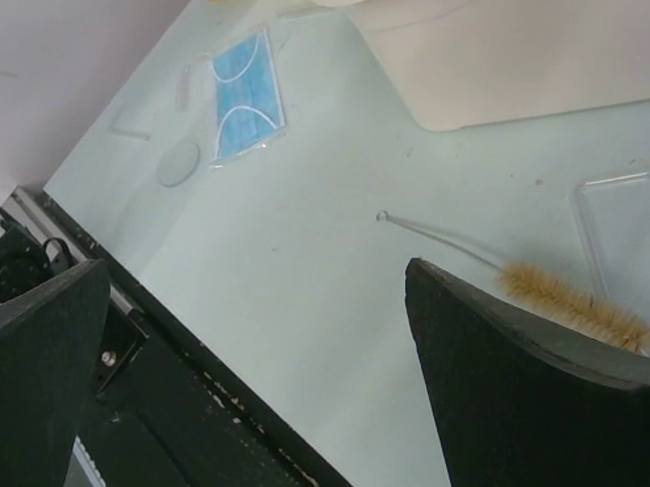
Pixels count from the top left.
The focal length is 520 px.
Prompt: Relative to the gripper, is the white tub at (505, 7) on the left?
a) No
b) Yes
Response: a)

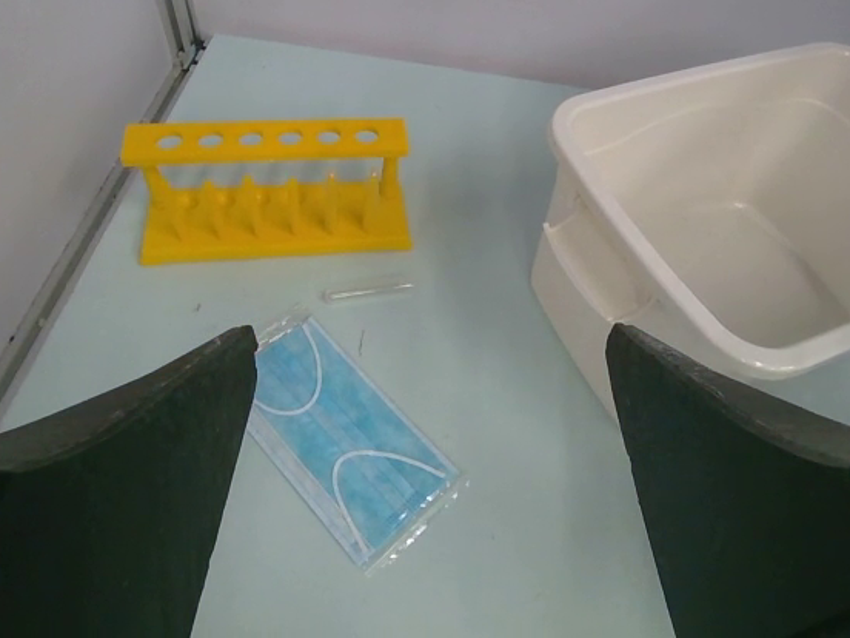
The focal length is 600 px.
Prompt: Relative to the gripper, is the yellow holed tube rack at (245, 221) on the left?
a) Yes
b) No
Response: a)

